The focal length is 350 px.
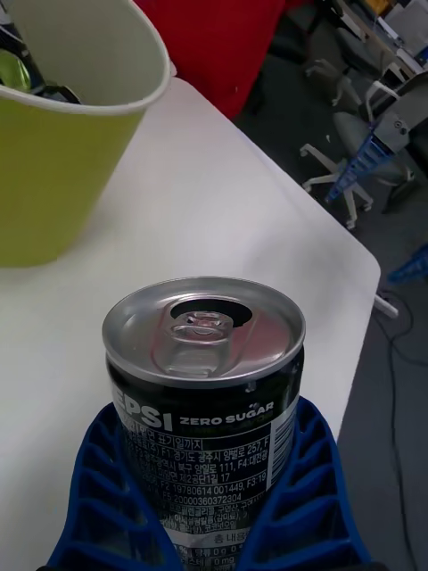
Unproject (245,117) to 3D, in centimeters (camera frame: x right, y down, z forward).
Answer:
(23.5, -121.8, 249.9)

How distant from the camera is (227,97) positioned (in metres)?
0.828

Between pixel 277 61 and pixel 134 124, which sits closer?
pixel 134 124

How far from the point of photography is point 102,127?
0.762 ft

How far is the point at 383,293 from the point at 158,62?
234.3 cm

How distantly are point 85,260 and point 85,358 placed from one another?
123mm

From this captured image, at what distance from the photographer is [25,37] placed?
322mm

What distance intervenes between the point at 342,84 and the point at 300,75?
1.601ft

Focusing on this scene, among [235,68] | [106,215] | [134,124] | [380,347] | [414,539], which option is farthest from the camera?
[380,347]

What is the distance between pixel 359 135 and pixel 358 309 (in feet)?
6.313

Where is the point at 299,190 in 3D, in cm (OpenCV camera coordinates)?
(18.3, -20.6, 74.3)

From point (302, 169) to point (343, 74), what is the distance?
1.868m

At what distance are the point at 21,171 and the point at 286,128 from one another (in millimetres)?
2803

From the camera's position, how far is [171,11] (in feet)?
2.292

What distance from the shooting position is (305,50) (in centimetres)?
219.8

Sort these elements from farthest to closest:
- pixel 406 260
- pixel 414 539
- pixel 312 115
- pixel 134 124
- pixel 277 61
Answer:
pixel 277 61 > pixel 312 115 > pixel 406 260 > pixel 414 539 > pixel 134 124

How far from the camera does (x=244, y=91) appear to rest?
2.798ft

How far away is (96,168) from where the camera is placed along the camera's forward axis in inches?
10.97

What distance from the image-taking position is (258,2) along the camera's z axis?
66.6 centimetres

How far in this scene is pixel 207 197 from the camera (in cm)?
58.8

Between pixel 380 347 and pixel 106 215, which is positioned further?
pixel 380 347

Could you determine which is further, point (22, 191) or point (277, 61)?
point (277, 61)

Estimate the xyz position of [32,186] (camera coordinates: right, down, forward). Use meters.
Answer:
(-0.137, -0.076, 0.265)
